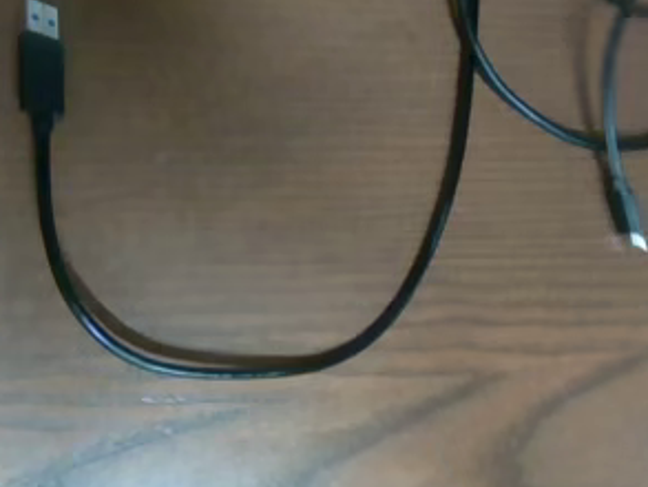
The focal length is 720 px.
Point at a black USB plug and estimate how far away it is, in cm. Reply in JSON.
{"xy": [43, 49], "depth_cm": 25.4}
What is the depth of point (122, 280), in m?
0.266
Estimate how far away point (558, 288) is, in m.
0.321
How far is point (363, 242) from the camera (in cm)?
29.4
